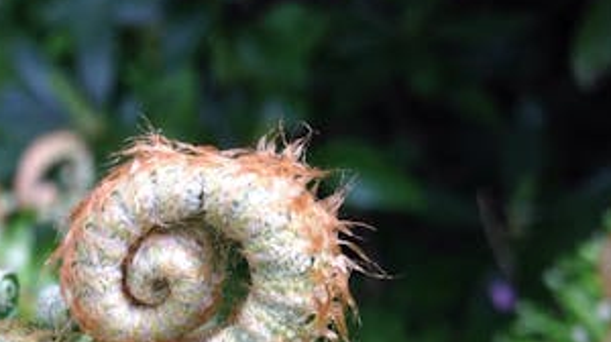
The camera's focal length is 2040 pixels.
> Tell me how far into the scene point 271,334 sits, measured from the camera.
Around 25.7cm
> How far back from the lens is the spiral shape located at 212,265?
Around 26.3cm
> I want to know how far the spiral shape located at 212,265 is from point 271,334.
Around 1.3cm
